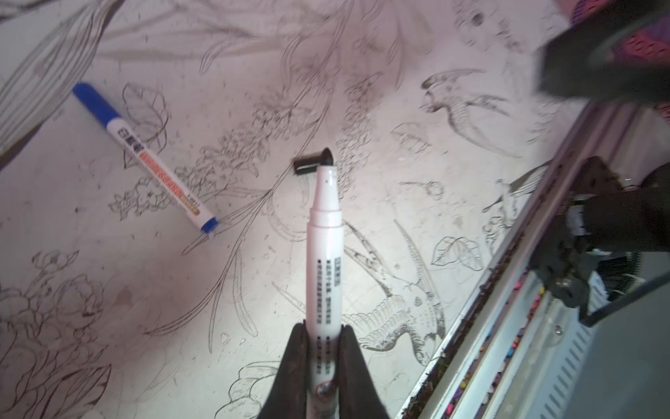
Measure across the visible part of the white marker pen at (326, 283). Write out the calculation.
True size ~ 1.2 cm
Opposite edges: (306, 283), (341, 284)
Apparent size = sqrt((341 - 306)**2 + (284 - 283)**2) = 35 px
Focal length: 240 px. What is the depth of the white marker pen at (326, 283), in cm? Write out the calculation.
Depth = focal length * true size / apparent size = 240 * 1.2 / 35 = 8.2 cm
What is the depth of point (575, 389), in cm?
25.7
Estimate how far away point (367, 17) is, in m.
0.268
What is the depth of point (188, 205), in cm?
18.6
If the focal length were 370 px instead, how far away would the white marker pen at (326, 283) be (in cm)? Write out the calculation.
Depth = focal length * true size / apparent size = 370 * 1.2 / 35 = 12.7 cm
